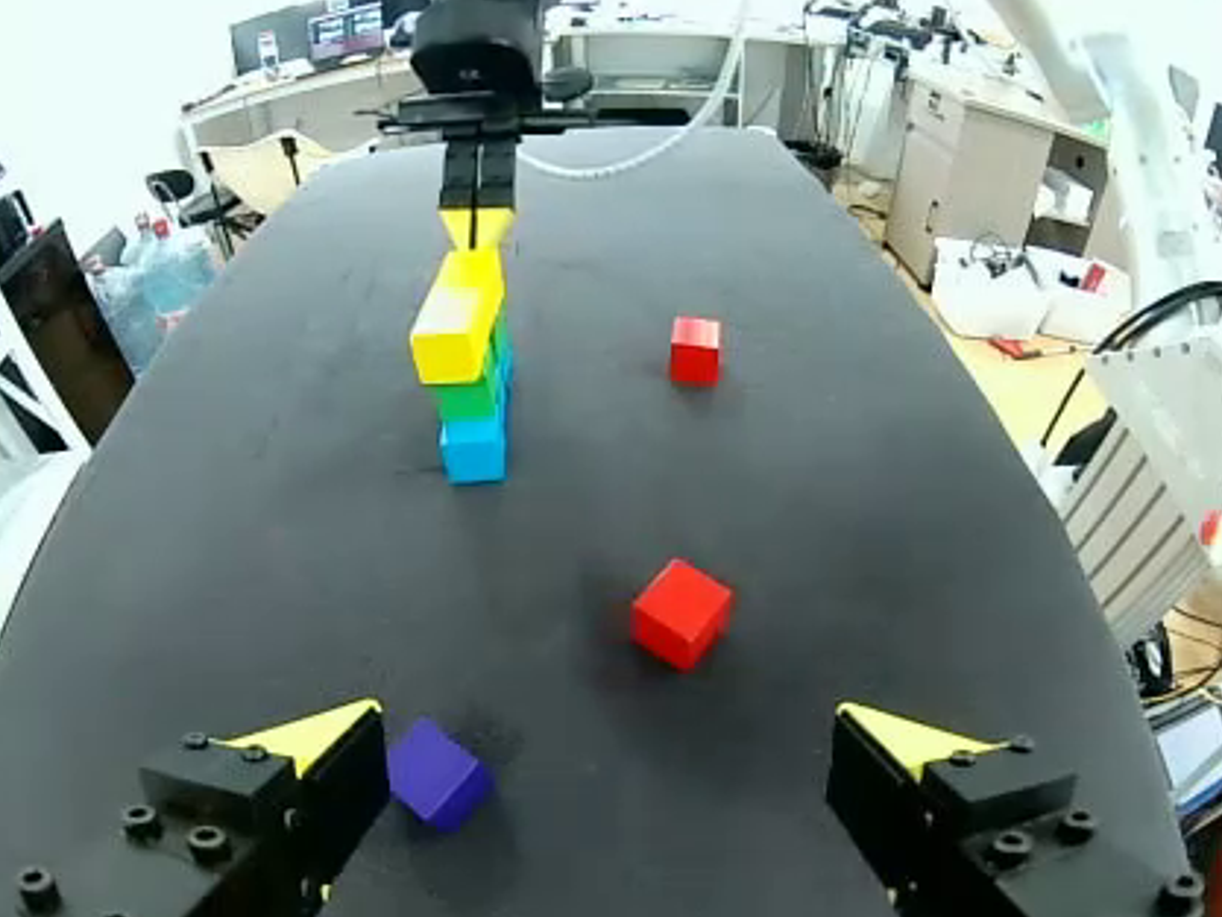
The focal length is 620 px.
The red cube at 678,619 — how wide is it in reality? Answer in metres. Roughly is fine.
0.03
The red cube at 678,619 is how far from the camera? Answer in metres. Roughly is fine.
0.25
